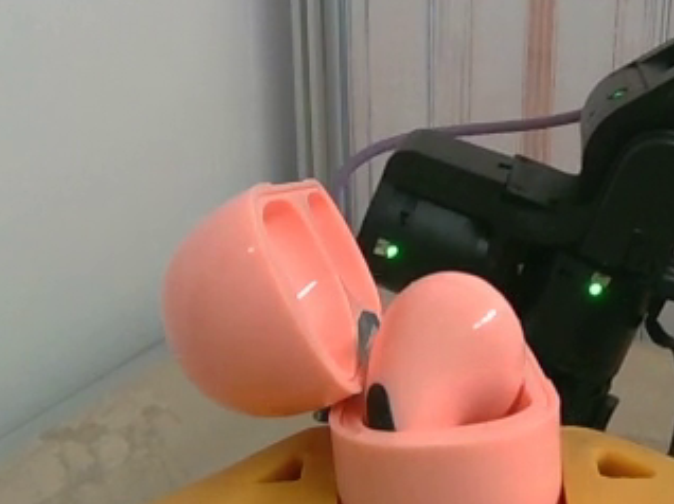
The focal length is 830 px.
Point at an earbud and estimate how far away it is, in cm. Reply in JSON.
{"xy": [450, 352], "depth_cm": 7.4}
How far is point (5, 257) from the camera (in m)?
0.675
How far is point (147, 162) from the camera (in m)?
0.795
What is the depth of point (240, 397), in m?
0.076
